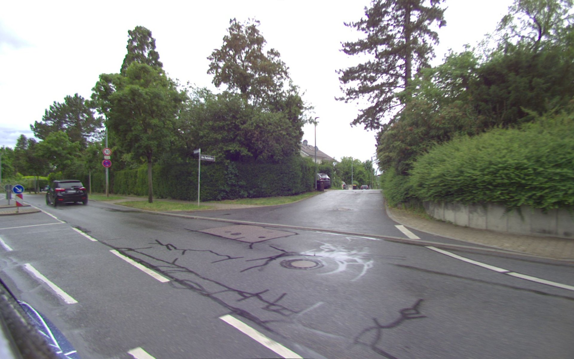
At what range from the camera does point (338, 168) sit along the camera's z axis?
38.7 metres

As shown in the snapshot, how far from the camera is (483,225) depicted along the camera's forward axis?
8392 mm

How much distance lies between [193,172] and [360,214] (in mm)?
11323

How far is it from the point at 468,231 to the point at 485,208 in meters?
0.86

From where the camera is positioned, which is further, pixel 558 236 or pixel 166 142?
pixel 166 142

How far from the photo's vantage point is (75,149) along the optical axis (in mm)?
33888

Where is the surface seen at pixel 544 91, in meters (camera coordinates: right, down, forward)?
(8.97, -2.89, 10.21)

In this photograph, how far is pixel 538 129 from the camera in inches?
336

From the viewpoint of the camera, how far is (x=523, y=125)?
10688mm

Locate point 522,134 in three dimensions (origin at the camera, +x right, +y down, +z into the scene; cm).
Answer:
(709, -125, 881)

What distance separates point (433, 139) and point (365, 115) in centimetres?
1067

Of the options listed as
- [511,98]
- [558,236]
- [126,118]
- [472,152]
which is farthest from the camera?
[126,118]

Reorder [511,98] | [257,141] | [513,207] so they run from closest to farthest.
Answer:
[513,207], [511,98], [257,141]

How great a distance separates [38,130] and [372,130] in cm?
4166

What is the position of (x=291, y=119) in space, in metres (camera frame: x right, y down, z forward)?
(0.67, -4.21, 21.85)

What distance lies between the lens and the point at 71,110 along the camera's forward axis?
3959 cm

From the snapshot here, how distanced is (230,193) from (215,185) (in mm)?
1017

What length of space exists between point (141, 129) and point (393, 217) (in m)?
12.9

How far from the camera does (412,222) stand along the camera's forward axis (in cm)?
971

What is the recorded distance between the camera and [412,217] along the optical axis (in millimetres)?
10572

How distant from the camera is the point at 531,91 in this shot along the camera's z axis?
1051 centimetres

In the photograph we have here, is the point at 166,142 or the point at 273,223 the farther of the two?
the point at 166,142

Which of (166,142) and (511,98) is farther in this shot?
(166,142)
